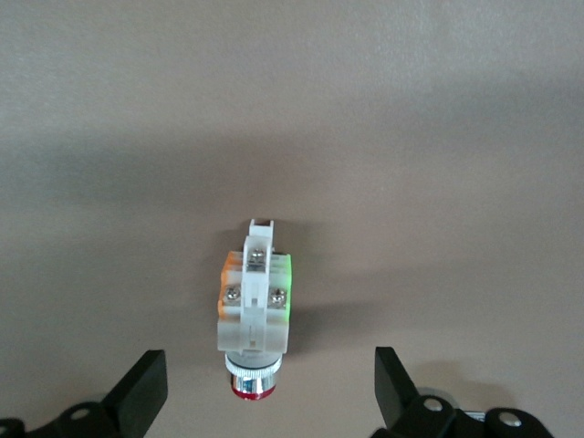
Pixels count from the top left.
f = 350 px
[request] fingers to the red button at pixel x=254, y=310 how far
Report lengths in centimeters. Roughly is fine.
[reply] About 3 centimeters
